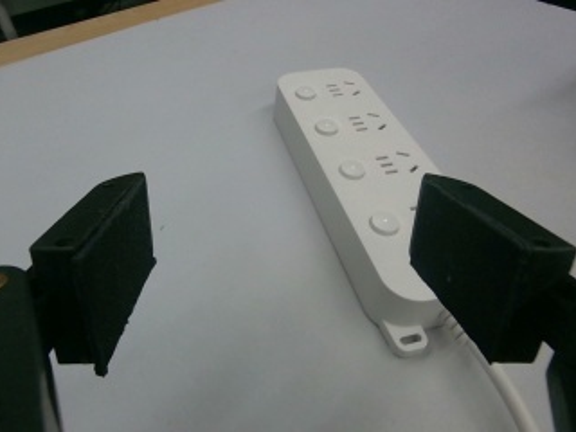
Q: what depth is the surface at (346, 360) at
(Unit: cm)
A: 18.8cm
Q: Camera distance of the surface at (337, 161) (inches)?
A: 9.4in
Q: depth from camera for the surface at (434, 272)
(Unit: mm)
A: 103mm
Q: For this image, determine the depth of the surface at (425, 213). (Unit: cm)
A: 10.6cm
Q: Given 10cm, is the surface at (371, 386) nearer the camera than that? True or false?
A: false
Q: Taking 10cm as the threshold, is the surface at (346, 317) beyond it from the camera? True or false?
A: true
